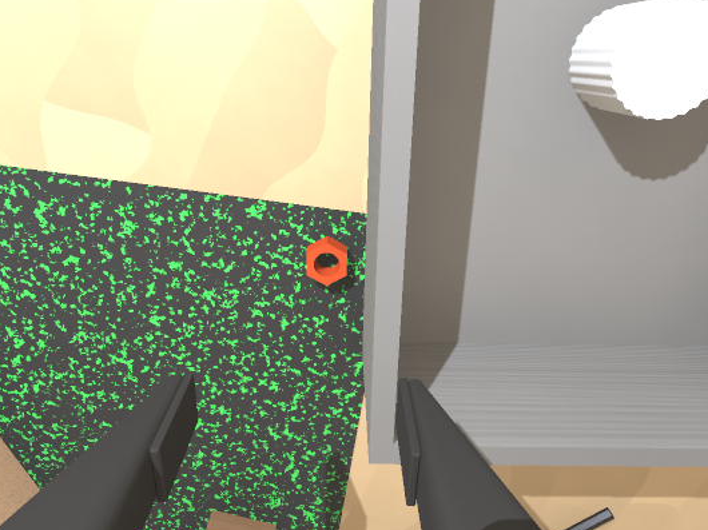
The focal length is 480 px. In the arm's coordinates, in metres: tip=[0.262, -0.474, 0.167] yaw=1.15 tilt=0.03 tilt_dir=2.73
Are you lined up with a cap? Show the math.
Cap: at (651, 56)
Spot straight below the gripper: (314, 272)
Error right in the picture ~ 0.101 m
Error up in the picture ~ 0.085 m
Picture right, in the arm's axes = (cos(yaw), sin(yaw)) = (cos(1.15), sin(1.15)) = (0.408, 0.913)
Picture up, in the arm's axes = (-sin(yaw), cos(yaw)) = (-0.913, 0.408)
Move = error right * picture right + error up * picture up = 0.101 * (0.408, 0.913) + 0.085 * (-0.913, 0.408) = (-0.036, 0.127) m
New position = tip + move = (0.262, -0.474) + (-0.036, 0.127) = (0.226, -0.347) m
Length of the move = sqrt((-0.036)**2 + 0.127**2) = 0.132 m
Lined up (within 0.02 m)? 0.132 >= 0.02, so no
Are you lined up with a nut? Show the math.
Nut: at (323, 271)
Spot straight below the gripper: (314, 272)
Error right in the picture ~ 0.004 m
Error up in the picture ~ -0.002 m
Picture right, in the arm's axes = (cos(yaw), sin(yaw)) = (cos(1.15), sin(1.15)) = (0.408, 0.913)
Picture up, in the arm's axes = (-sin(yaw), cos(yaw)) = (-0.913, 0.408)
Move = error right * picture right + error up * picture up = 0.004 * (0.408, 0.913) + (-0.002) * (-0.913, 0.408) = (0.003, 0.003) m
New position = tip + move = (0.262, -0.474) + (0.003, 0.003) = (0.265, -0.471) m
Length of the move = sqrt(0.003**2 + 0.003**2) = 0.004 m
Lined up (within 0.02 m)? 0.004 < 0.02, so yes
